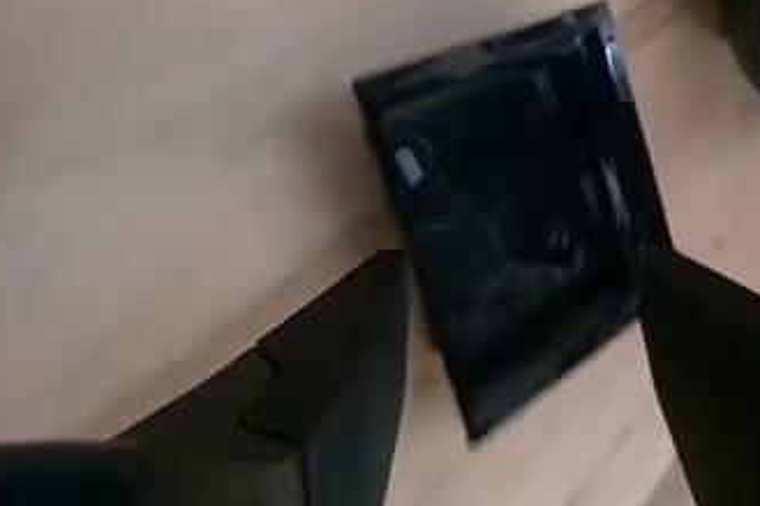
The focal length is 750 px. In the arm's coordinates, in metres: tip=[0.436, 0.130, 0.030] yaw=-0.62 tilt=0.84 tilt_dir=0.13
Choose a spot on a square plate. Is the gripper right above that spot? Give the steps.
Square plate: pixel (504, 123)
Spot straight below the gripper: (451, 275)
Offset right in the image ≈ 0.012 m
Offset up in the image ≈ 0.027 m
Image right, in the arm's axes = (cos(yaw), sin(yaw)) = (cos(-0.62), sin(-0.62)) = (0.814, -0.581)
Image up, in the arm's axes = (-sin(yaw), cos(yaw)) = (0.581, 0.814)
Move = offset right · image right + offset up · image up = 0.012 · (0.814, -0.581) + 0.027 · (0.581, 0.814) = (0.025, 0.015) m
Target = tip + move = (0.436, 0.130) + (0.025, 0.015) = (0.461, 0.145) m
Distance to move = √(0.025² + 0.015²) = 0.029 m
Lined up (within 0.02 m)? 0.029 ≥ 0.02, so no
